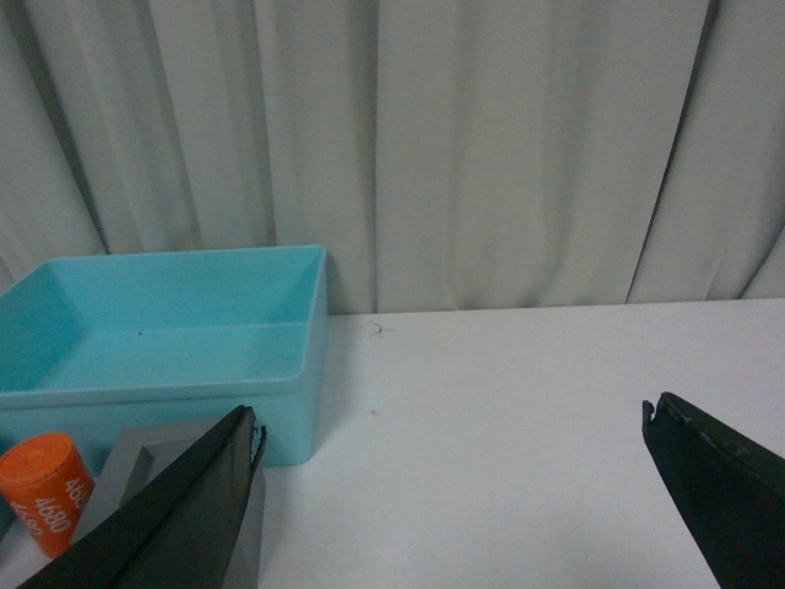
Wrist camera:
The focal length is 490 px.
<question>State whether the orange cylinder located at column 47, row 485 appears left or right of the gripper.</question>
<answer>Left</answer>
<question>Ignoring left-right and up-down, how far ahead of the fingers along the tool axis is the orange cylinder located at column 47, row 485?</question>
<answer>5.3 inches</answer>
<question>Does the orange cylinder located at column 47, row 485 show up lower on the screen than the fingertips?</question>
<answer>Yes</answer>
